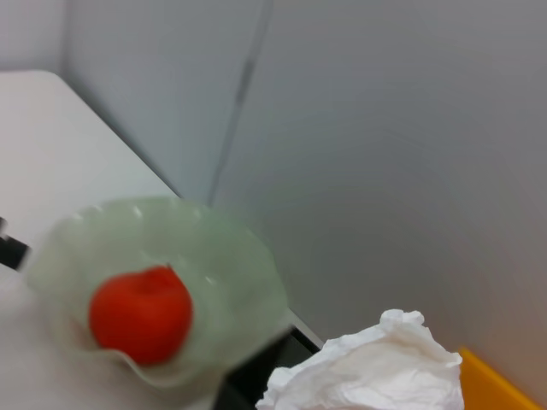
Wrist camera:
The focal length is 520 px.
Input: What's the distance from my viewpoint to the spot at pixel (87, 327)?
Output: 0.435 m.
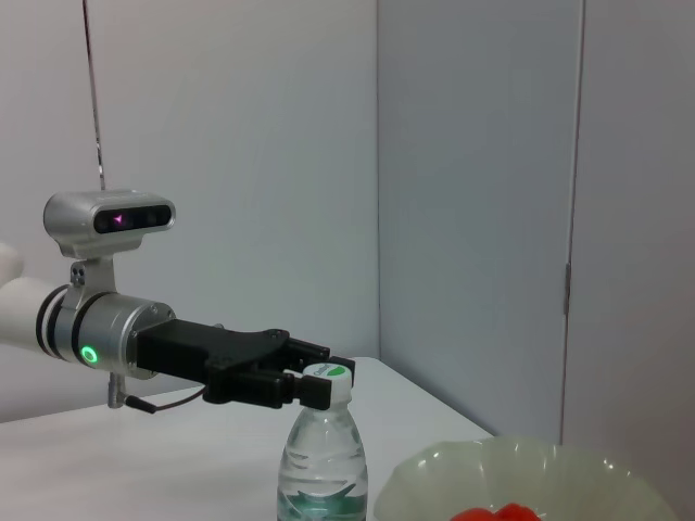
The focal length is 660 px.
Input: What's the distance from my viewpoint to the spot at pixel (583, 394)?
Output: 0.589 m.
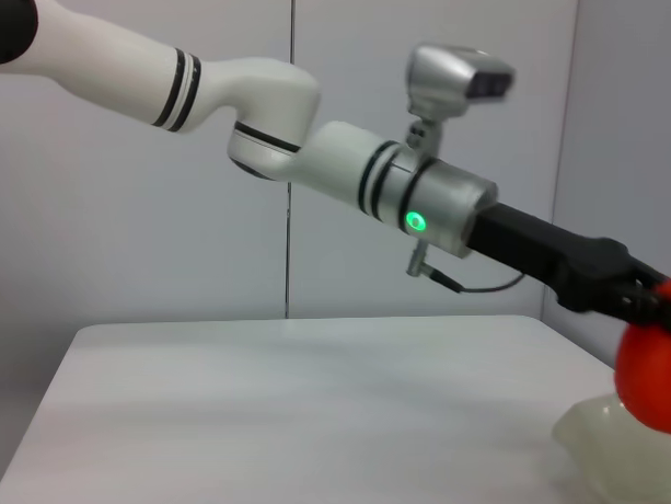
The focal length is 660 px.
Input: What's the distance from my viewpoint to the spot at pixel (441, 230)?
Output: 0.466 m.
